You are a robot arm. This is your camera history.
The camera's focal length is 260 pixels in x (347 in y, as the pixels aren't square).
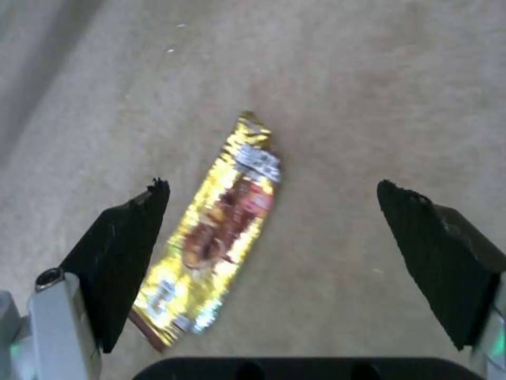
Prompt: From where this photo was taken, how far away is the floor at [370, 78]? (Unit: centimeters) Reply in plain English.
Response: Somewhere near 25.3 centimeters.

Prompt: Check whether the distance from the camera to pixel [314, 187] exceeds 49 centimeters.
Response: No

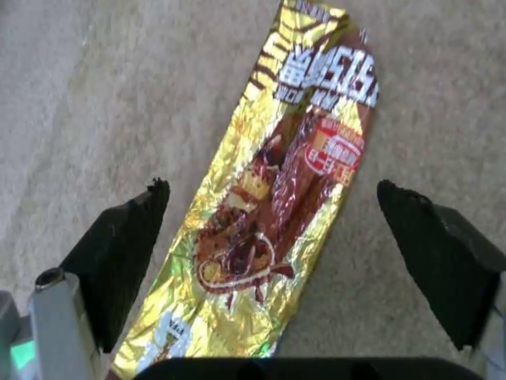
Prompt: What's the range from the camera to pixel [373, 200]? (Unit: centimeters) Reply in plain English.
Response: It's roughly 12.9 centimeters from the lens.

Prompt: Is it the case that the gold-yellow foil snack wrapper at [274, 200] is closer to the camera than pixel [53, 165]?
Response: Yes

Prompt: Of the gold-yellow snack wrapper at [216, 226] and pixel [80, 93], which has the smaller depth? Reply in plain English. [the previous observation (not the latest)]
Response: the gold-yellow snack wrapper at [216, 226]

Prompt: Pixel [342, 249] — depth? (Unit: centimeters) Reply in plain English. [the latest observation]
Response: About 13.1 centimeters.

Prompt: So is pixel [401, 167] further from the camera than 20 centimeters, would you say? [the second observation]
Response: No

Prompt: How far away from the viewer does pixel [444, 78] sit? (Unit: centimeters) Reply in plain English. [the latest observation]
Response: Maybe 12.3 centimeters.

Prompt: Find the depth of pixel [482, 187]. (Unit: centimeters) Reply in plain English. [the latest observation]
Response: Close to 11.4 centimeters.

